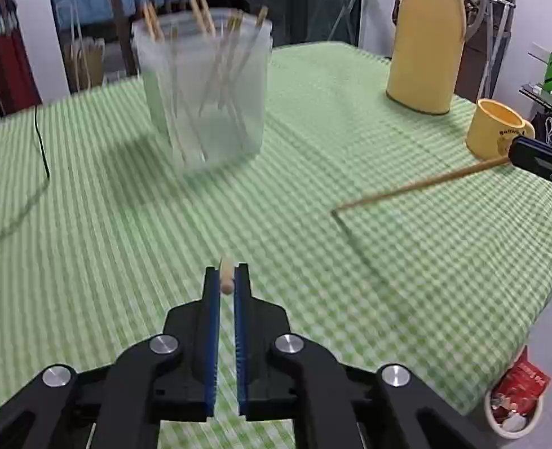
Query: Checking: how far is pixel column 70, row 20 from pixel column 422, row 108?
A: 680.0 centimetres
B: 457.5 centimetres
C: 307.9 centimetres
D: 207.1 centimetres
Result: C
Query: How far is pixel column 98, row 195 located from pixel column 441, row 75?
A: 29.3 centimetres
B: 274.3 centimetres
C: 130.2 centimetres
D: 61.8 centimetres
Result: D
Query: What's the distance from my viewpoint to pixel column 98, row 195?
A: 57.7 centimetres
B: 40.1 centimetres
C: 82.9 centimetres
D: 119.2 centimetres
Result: B
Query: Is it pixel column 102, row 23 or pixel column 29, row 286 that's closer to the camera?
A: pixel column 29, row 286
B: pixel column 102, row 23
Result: A
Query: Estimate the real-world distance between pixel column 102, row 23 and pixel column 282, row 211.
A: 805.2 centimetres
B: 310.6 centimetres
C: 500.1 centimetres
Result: B
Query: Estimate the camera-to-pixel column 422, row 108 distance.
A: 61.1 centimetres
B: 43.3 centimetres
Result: A
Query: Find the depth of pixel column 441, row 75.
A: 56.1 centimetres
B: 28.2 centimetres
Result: A
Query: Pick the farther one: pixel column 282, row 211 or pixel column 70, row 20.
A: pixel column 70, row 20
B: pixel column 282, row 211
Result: A
